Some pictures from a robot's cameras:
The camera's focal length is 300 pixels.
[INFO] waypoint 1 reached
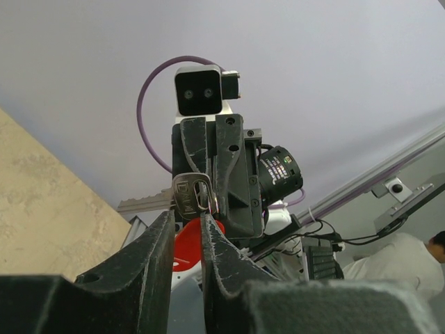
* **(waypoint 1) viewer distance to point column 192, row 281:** 93.1 centimetres
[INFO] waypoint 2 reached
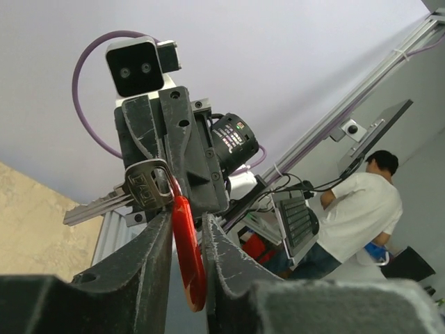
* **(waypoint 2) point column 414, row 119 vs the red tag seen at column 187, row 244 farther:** Point column 414, row 119
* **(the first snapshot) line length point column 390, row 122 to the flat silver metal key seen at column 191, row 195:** 74.4 centimetres
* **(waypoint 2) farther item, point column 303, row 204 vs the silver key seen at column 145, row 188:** Point column 303, row 204
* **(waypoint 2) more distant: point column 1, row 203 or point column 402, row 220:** Point column 402, row 220
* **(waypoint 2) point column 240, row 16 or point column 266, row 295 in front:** Point column 266, row 295
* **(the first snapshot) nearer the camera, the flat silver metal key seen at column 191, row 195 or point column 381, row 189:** The flat silver metal key seen at column 191, row 195
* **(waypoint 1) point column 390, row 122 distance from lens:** 75.2 centimetres
